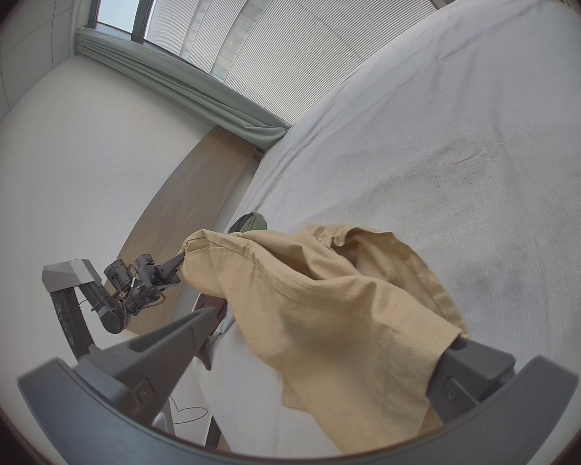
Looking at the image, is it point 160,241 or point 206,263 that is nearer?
point 206,263

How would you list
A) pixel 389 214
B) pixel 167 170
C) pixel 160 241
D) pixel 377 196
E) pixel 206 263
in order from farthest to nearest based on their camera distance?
1. pixel 167 170
2. pixel 160 241
3. pixel 206 263
4. pixel 377 196
5. pixel 389 214

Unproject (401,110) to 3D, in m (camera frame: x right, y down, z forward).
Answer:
(0.199, -0.216, 0.236)

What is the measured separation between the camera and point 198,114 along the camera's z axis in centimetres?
109.5

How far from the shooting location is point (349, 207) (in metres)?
0.249

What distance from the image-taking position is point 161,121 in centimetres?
98.9

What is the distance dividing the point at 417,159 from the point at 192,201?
1111 millimetres

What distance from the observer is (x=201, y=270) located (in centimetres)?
30.2

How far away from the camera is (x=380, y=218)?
0.193 m

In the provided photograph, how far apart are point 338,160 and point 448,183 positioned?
0.792 ft

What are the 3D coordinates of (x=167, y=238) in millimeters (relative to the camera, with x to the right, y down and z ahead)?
(-678, 40, 854)

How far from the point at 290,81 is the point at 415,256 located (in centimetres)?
130.9

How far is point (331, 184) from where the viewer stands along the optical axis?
32.1cm

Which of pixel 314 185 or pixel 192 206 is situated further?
pixel 192 206

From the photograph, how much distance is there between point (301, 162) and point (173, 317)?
0.952 metres

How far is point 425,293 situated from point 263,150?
1467 millimetres

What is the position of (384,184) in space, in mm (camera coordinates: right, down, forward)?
(125, -63, 209)

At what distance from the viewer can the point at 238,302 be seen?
199 mm

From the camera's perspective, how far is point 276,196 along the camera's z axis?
55.6cm

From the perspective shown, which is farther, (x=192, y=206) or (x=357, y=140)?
(x=192, y=206)

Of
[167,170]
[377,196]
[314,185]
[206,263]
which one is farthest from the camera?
[167,170]

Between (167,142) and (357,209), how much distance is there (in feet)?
4.512

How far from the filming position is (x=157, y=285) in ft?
1.021
